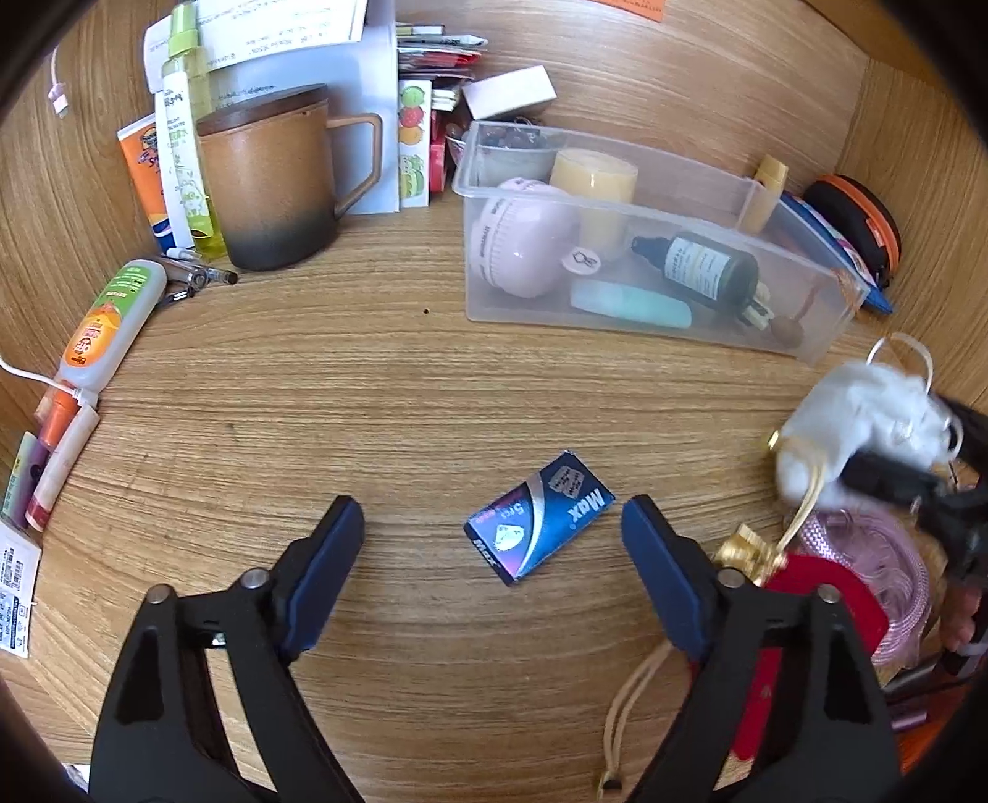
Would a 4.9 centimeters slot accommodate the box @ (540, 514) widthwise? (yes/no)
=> yes
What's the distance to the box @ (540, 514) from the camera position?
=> 12 centimeters
